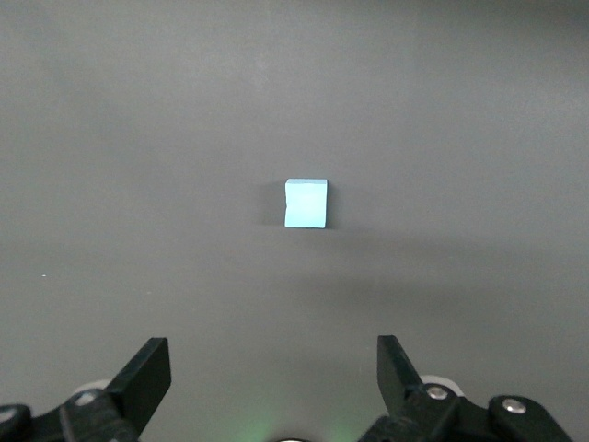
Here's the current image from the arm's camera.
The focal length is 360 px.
<question>Pixel (537, 378) is less than 90 cm from camera, true?
a) No
b) Yes</question>
<answer>b</answer>
<question>How far are pixel (559, 308) and pixel (124, 276) from each other?
a) 71.5 cm
b) 100.2 cm</question>
<answer>a</answer>
<question>Depth of pixel (559, 308) from the viewer?
a) 31.2 cm
b) 56.7 cm</question>
<answer>b</answer>
<question>depth of pixel (124, 290)
a) 34.6 cm
b) 19.7 cm
c) 11.2 cm
d) 60.9 cm</question>
<answer>d</answer>
